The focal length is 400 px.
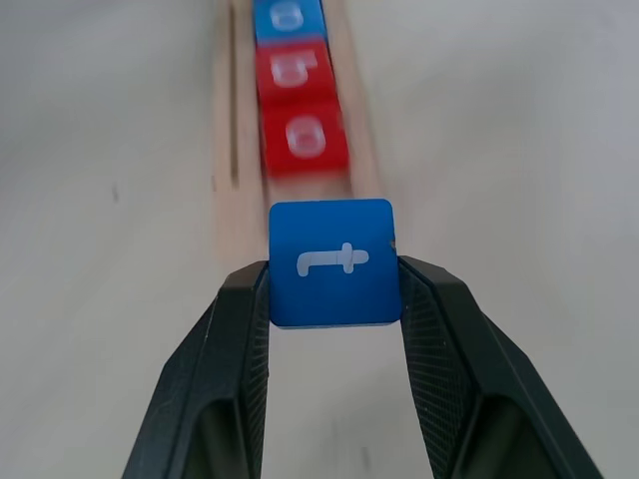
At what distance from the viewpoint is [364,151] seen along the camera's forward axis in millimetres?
168

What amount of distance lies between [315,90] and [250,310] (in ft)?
0.392

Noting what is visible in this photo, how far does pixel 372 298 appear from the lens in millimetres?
93

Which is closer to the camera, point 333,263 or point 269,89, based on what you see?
point 333,263

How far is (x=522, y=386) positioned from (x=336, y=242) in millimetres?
50

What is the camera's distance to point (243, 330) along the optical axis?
6.7cm

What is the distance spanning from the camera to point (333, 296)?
93 millimetres

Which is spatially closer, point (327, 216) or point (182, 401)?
point (182, 401)

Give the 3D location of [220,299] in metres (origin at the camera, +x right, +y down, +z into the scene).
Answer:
(-0.018, 0.012, 0.075)

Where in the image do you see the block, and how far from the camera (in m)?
(333, 262), 0.095 m

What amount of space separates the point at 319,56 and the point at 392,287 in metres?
0.119

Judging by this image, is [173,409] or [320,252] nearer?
[173,409]

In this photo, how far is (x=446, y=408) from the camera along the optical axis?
6.8 cm

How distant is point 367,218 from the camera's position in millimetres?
100

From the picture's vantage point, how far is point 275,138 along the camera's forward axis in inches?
6.17

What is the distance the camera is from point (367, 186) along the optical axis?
16.0cm

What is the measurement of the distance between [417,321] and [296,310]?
28 millimetres

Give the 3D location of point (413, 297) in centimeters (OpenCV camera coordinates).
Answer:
(2.2, 1.3, 8.4)
